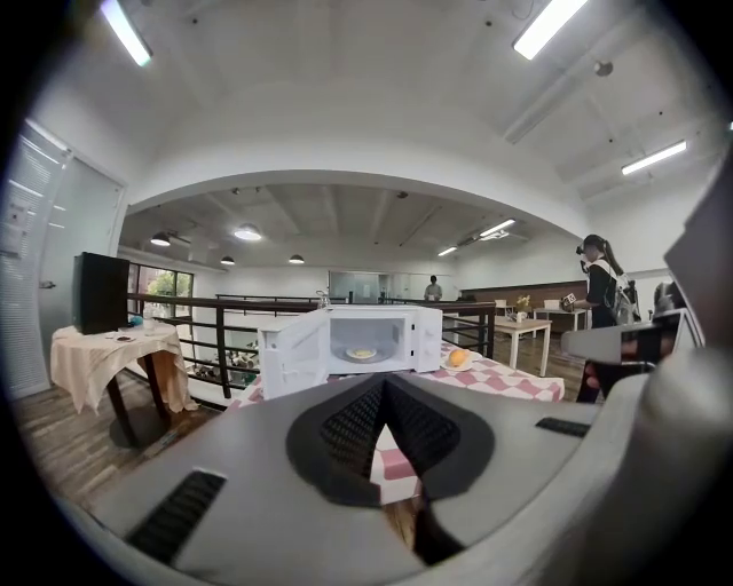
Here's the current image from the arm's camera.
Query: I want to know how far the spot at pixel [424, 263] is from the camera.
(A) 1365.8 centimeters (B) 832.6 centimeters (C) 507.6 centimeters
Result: C
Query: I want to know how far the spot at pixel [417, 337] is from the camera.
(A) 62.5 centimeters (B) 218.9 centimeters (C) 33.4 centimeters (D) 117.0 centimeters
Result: A
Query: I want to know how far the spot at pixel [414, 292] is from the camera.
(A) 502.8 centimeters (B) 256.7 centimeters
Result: A
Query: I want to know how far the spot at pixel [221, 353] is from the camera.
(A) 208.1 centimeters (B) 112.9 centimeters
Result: B
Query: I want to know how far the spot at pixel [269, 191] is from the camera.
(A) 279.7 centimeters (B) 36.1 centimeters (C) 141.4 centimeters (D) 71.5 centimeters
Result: A
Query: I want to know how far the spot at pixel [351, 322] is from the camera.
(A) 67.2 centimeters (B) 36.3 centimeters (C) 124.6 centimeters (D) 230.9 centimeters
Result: A
